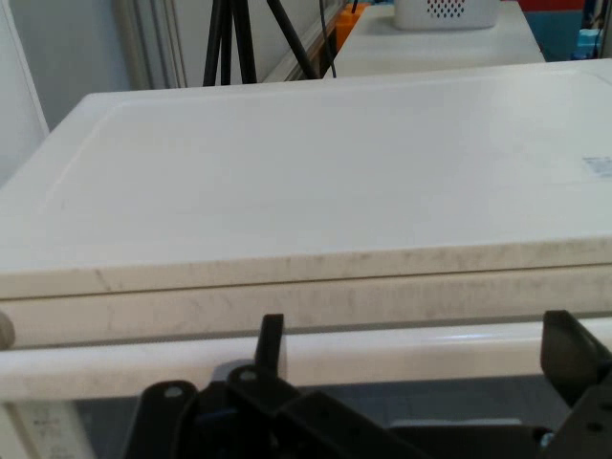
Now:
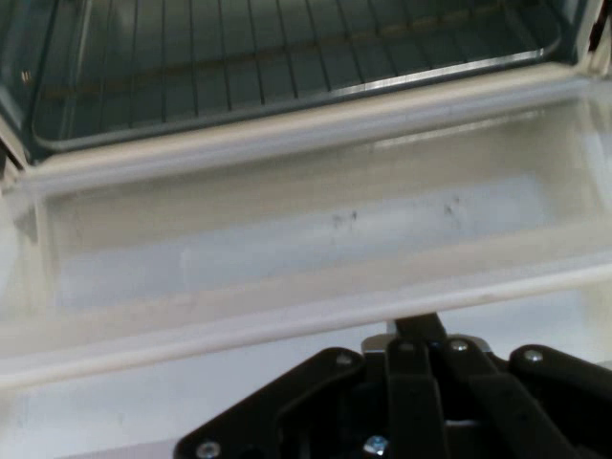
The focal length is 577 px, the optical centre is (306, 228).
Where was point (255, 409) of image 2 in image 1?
on the gripper
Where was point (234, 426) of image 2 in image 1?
on the gripper
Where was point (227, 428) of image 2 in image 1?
on the gripper
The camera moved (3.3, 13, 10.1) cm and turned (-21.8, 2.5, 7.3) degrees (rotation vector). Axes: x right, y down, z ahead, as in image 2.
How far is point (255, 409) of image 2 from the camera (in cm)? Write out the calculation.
Match in image 1: it moves with the camera, so can't triangulate
Depth ~ 11.6 cm
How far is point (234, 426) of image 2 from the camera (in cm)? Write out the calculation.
Match in image 1: it moves with the camera, so can't triangulate
Depth ~ 11.1 cm
